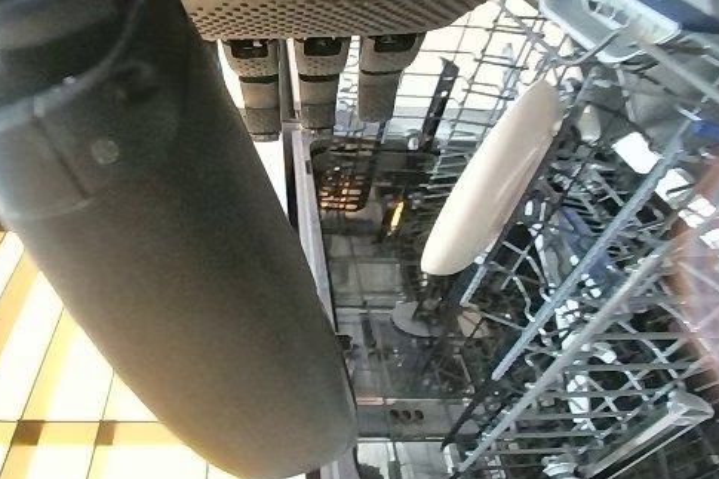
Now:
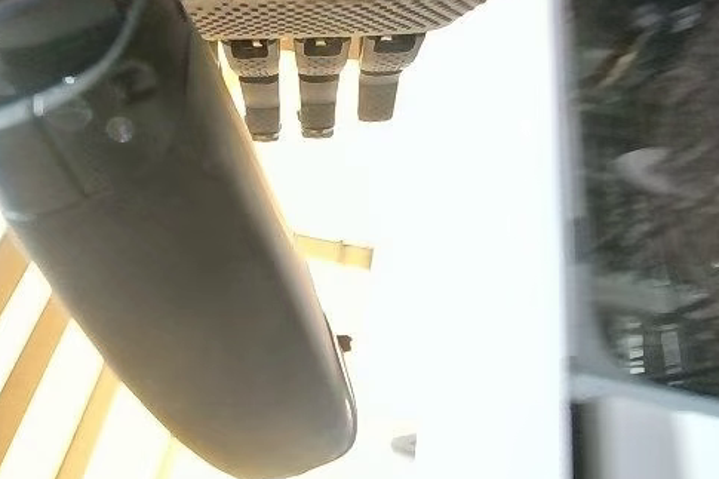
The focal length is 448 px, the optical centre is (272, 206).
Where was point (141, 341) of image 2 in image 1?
on the gripper
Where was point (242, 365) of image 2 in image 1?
moved
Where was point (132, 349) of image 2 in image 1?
on the gripper
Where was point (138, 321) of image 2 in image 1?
on the gripper
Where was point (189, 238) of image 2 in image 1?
on the gripper
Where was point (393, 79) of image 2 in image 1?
on the gripper
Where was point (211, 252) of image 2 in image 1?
on the gripper
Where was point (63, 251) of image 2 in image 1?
on the gripper
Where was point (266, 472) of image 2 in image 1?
on the gripper
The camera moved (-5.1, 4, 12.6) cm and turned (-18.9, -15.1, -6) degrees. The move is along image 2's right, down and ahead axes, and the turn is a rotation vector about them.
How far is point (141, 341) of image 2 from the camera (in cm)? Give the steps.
Same point in image 1: it moves with the camera, so can't triangulate
Depth ≈ 6.6 cm
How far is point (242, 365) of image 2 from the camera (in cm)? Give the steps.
Same point in image 1: it moved, so can't triangulate
Depth ≈ 7.4 cm
